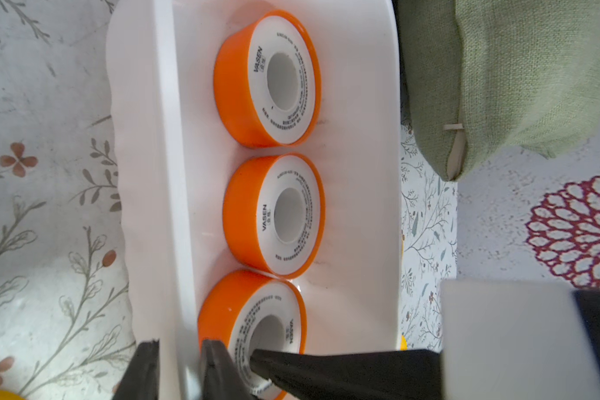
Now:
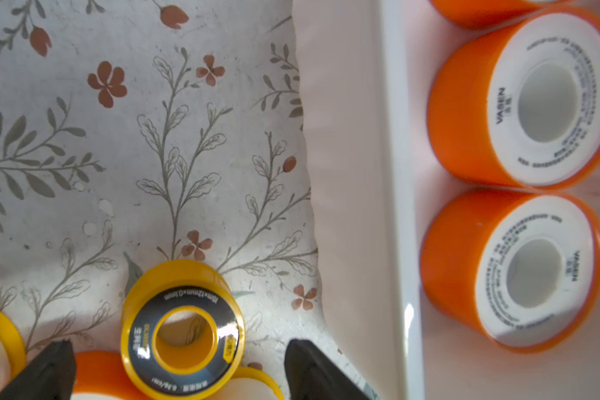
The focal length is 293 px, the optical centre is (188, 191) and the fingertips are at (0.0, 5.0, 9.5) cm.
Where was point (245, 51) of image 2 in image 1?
[62, 142]
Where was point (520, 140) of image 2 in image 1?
[275, 241]
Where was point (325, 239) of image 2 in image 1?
[140, 330]
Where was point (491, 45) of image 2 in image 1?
[259, 170]
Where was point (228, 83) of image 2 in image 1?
[42, 175]
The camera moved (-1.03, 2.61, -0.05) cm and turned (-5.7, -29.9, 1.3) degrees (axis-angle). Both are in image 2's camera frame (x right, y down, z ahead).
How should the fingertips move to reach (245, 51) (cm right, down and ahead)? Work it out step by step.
Same point in image 1: (62, 142)
Lens distortion: small, but non-square pixels can throw off triangulation
Estimated depth ≈ 12.6 cm
Right of the camera ≈ 2.5 cm
Down from the camera ≈ -5.7 cm
Offset = (right, down, depth) - fingertips = (2.5, -5.7, 12.6) - (0.0, 5.0, 9.5) = (2.5, -10.7, 3.1) cm
Would the fingertips close on that exact spot? no
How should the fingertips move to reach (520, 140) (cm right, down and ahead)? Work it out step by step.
Same point in image 1: (275, 241)
Lens distortion: small, but non-square pixels can throw off triangulation
Estimated depth ≈ 12.1 cm
Right of the camera = (x - centre x) × depth / focal length = (520 - 188) × 12.1 / 293 = 13.7 cm
Down from the camera = (y - centre y) × depth / focal length = (140 - 191) × 12.1 / 293 = -2.1 cm
Offset = (right, down, depth) - fingertips = (13.7, -2.1, 12.1) - (0.0, 5.0, 9.5) = (13.7, -7.1, 2.6) cm
Would the fingertips close on that exact spot? no
